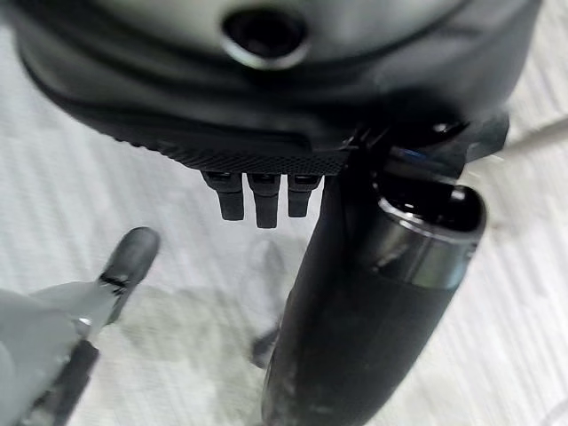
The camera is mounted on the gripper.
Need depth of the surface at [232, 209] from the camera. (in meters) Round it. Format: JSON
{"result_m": 0.16}

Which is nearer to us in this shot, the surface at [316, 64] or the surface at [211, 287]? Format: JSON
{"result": "surface at [316, 64]"}

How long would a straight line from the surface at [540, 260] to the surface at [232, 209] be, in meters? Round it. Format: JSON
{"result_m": 1.07}

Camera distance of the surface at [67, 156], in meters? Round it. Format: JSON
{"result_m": 0.53}

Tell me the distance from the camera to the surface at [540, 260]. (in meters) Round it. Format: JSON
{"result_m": 0.85}

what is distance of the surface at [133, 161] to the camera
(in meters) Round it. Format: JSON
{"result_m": 0.56}

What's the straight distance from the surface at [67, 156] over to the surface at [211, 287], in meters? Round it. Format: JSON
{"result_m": 0.38}

